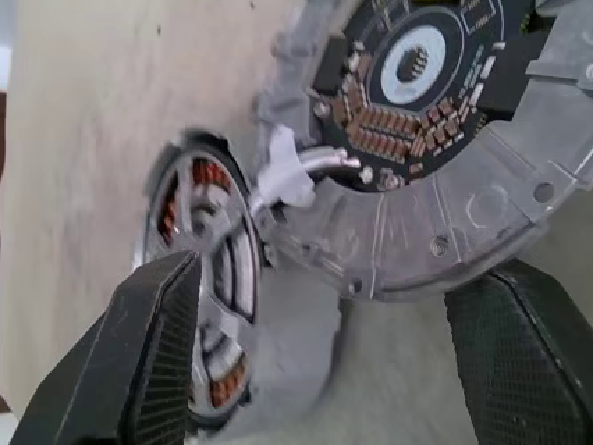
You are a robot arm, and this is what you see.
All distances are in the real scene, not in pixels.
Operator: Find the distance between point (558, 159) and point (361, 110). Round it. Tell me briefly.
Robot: Close to 2 inches.
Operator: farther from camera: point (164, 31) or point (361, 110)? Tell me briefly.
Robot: Point (164, 31) is farther.
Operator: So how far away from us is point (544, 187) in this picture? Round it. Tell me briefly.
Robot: I'd say 3 inches.
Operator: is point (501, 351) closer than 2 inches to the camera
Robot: no
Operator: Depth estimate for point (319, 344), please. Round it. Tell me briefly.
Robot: I'd estimate 6 inches.
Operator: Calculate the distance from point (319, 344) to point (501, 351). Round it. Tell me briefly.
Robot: They're about 3 inches apart.
